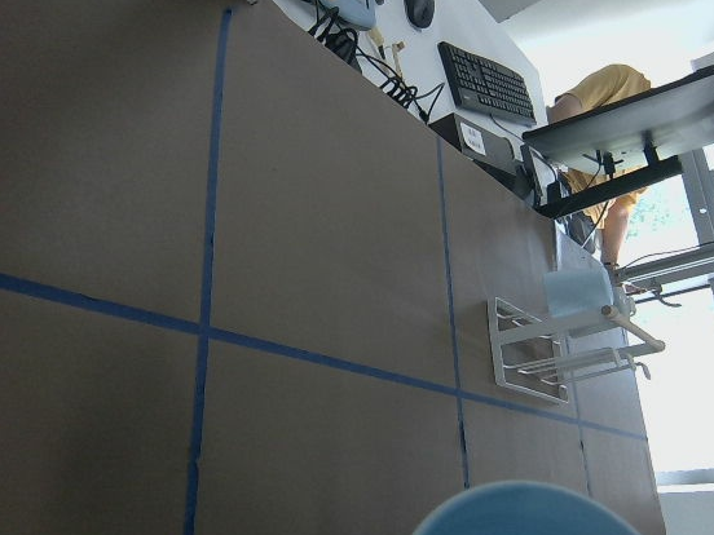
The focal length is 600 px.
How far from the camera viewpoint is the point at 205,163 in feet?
1.76

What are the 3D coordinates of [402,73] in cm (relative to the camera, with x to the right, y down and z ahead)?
(8.4, -35.7, 111.7)

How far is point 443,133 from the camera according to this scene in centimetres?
109.6

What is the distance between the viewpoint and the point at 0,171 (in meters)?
0.40

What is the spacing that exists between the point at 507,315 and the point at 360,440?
426 mm

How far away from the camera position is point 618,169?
1.39 m

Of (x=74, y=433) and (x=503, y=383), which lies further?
(x=503, y=383)

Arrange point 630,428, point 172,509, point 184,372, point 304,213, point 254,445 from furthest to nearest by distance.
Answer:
point 630,428 → point 304,213 → point 254,445 → point 184,372 → point 172,509

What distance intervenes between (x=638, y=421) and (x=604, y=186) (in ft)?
1.70

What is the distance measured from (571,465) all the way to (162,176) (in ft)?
2.64

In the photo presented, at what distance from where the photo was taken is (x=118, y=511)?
1.281ft

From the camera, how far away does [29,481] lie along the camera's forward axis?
0.35 metres

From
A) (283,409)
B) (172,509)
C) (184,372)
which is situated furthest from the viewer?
(283,409)

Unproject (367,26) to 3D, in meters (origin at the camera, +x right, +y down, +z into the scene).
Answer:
(0.018, -0.402, 1.019)

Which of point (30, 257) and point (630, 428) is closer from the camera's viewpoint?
point (30, 257)

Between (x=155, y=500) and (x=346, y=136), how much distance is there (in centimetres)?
46.6

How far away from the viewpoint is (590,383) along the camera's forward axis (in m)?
1.15

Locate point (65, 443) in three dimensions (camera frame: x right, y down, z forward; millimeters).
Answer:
(-186, 112, 378)

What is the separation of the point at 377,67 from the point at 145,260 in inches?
26.63

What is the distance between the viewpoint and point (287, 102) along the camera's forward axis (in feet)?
2.15

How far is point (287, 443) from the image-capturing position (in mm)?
521

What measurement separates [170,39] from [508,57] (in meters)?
1.29

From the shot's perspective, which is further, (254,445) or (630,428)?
(630,428)
